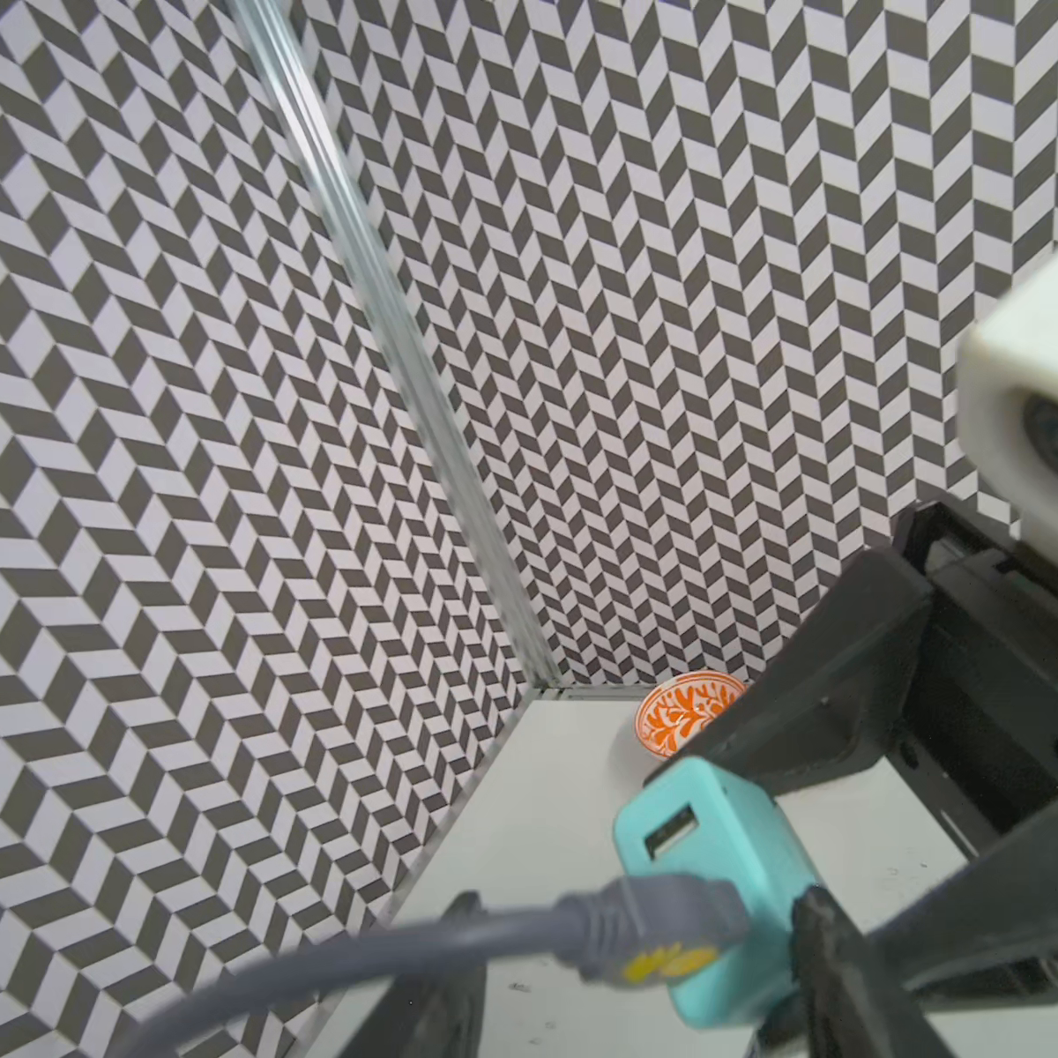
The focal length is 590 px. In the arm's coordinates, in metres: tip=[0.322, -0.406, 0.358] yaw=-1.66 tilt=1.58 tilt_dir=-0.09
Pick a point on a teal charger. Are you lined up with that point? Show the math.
Teal charger: at (704, 824)
Going straight down, the gripper lands at: (655, 992)
Offset right in the image ~ 0.016 m
Offset up in the image ~ 0.016 m
Image right, in the arm's axes = (cos(yaw), sin(yaw)) = (cos(-1.66), sin(-1.66)) = (-0.089, -0.996)
Image up, in the arm's axes = (-sin(yaw), cos(yaw)) = (0.996, -0.089)
Move = offset right * image right + offset up * image up = 0.016 * (-0.089, -0.996) + 0.016 * (0.996, -0.089) = (0.015, -0.017) m
Goal = tip + move = (0.322, -0.406) + (0.015, -0.017) = (0.337, -0.423) m
Distance to move = sqrt(0.015**2 + (-0.017)**2) = 0.023 m
Lined up (within 0.02 m)? 0.023 >= 0.02, so no
